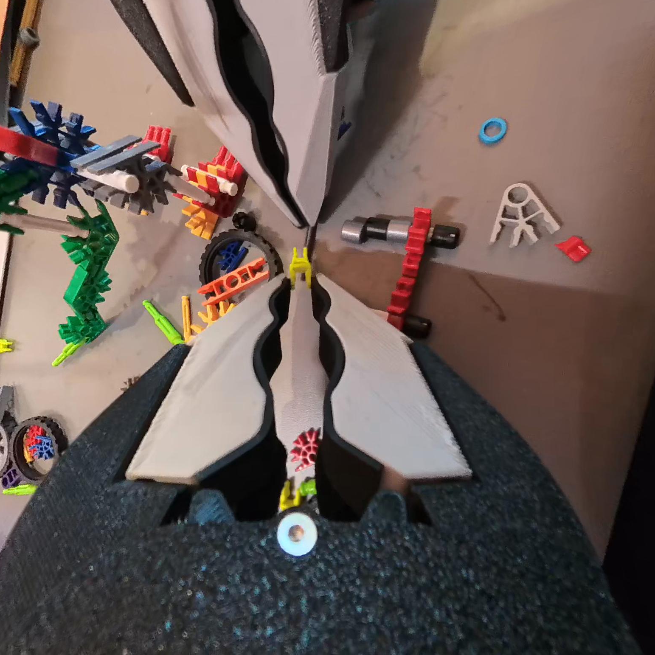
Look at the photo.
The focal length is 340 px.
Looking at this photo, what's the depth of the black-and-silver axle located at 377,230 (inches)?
5.8 inches, roughly.
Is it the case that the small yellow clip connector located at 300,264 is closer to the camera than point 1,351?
yes
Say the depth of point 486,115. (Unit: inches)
It's 5.6 inches away.
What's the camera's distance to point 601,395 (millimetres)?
About 131 millimetres from the camera.
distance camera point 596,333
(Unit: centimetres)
Looks like 13.2 centimetres.
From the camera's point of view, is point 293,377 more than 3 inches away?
yes
